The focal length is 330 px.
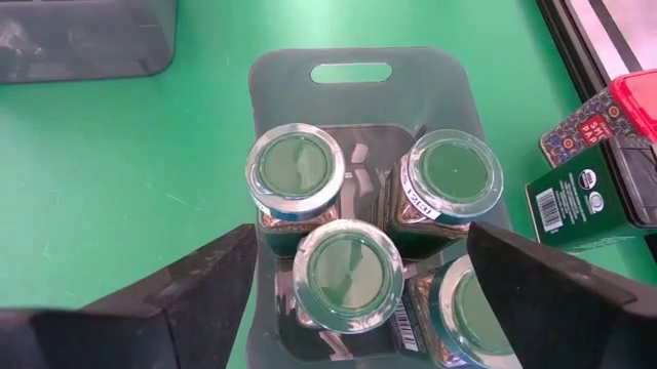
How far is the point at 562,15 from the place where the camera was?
13.30 inches

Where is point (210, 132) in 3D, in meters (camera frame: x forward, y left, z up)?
(0.281, 0.097, 0.044)

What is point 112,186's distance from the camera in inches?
10.15

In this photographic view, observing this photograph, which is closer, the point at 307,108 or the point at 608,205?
the point at 608,205

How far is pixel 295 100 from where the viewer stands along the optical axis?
24.7 centimetres

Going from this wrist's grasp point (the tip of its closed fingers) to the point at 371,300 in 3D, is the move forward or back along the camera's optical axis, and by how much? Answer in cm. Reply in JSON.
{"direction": "forward", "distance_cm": 2.1}

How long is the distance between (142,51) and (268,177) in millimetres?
215

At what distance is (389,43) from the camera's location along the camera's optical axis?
33.2 centimetres

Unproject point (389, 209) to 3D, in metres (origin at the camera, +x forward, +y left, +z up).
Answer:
(0.188, -0.036, -0.014)

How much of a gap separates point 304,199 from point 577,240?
0.201 m

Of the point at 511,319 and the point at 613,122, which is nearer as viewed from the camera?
the point at 511,319

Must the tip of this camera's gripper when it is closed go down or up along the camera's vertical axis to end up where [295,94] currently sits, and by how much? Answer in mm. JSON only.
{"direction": "up", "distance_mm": 84}

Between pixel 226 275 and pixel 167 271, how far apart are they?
13 millimetres

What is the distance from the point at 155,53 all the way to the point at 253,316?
23.4cm

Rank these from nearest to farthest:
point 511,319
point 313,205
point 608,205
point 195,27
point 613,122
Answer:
point 511,319 < point 313,205 < point 608,205 < point 613,122 < point 195,27

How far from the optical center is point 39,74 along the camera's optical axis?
28.0cm

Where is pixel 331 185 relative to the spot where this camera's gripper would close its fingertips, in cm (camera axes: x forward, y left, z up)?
(3.6, 0.8, 1.9)

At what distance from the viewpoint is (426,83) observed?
235mm

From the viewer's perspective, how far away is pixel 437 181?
151 millimetres

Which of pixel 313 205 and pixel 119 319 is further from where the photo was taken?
pixel 313 205

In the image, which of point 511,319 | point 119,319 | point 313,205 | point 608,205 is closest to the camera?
point 119,319

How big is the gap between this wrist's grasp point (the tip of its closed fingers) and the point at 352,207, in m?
0.152

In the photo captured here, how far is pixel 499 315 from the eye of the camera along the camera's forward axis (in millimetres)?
84

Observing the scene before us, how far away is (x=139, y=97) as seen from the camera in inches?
11.43

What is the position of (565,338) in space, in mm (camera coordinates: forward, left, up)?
(64, -47, -30)

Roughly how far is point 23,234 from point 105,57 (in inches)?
5.93

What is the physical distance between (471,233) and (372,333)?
152 mm
